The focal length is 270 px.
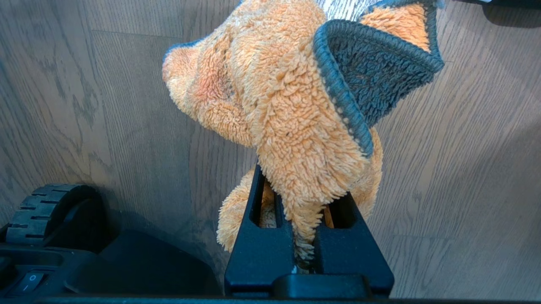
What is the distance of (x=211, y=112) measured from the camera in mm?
129

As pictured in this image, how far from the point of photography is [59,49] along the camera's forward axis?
37.8 centimetres

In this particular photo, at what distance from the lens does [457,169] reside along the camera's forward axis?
1.358 ft

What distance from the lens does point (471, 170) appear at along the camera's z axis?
41.3 centimetres

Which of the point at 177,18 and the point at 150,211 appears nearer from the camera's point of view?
the point at 177,18

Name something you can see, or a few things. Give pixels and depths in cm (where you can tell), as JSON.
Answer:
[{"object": "cloth", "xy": [288, 105]}, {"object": "wood floor", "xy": [465, 169], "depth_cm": 41.3}]

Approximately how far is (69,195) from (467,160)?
604 millimetres

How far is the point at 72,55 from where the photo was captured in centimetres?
38.1

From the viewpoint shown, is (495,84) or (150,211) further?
(150,211)

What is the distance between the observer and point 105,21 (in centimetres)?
35.9

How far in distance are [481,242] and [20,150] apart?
805 mm

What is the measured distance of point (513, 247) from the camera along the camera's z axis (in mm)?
471

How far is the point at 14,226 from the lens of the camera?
1.169 feet

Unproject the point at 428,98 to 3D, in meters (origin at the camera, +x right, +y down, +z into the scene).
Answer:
(0.220, -0.079, 0.373)

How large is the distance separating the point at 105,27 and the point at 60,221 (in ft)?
0.926

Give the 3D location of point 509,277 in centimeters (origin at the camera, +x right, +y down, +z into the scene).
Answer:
(44.8, 22.9, 50.0)

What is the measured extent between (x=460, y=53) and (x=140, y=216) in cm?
56.6

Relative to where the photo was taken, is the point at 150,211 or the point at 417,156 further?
the point at 150,211
